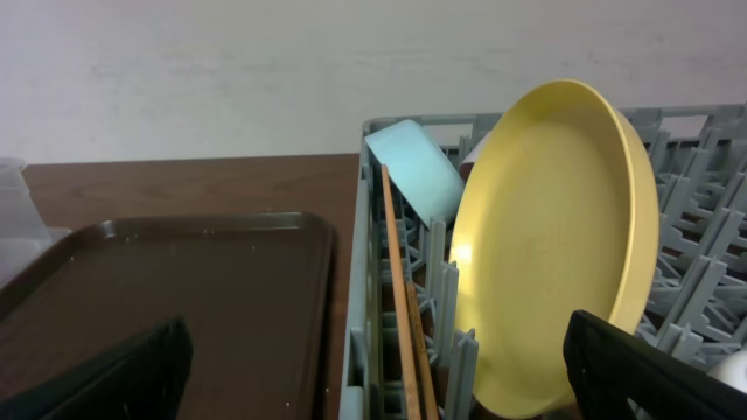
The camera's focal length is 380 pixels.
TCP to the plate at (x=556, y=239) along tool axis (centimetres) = 11.9
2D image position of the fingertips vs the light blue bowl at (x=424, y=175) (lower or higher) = lower
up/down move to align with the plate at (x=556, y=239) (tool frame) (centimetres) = down: 3.5
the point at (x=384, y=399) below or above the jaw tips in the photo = below
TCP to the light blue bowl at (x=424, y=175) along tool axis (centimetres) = 22.8
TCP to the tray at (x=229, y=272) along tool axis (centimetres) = 23.8
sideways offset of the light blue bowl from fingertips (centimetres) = right: 4.4
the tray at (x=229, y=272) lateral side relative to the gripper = left
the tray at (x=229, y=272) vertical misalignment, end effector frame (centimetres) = down: 13.9
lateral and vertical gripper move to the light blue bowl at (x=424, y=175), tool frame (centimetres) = right: 4.4 and down: 3.5
